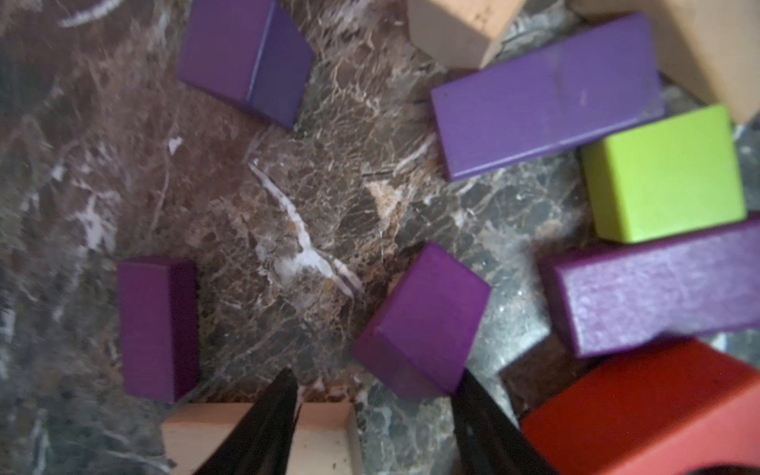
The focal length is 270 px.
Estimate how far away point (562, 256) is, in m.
0.090
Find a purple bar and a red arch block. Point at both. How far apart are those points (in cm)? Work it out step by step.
Purple bar: pixel (576, 91), depth ≈ 7.8 cm
Red arch block: pixel (661, 413), depth ≈ 7.1 cm
Offset in the image plane ≈ 8.6 cm
Depth offset = 7.8 − 7.1 = 0.7 cm
Straight-line distance = √(offset in the image plane² + depth offset²) = √(8.6² + 0.7²) = 8.6 cm
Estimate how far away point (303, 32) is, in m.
0.108
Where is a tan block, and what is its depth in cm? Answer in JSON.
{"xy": [457, 30], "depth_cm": 7.5}
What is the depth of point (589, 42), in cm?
7.6
